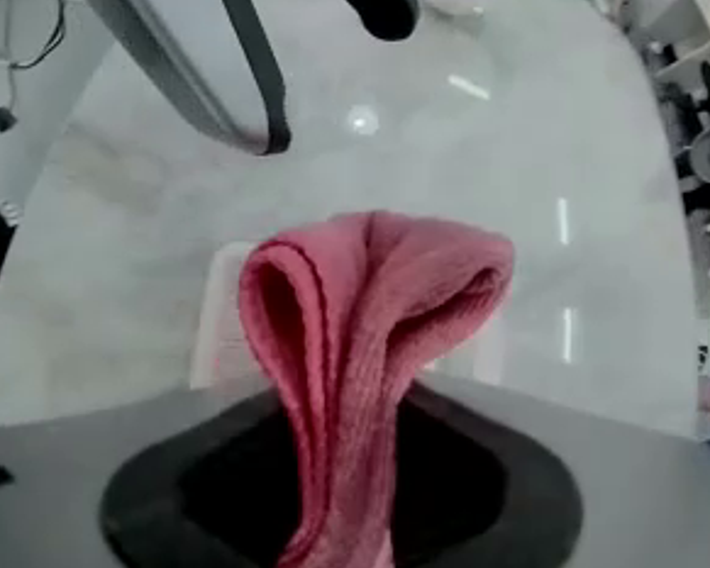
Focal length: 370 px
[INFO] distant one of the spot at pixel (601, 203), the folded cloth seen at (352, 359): The spot at pixel (601, 203).
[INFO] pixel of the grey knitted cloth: Not in view.
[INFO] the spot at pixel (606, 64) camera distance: 38.7 cm.
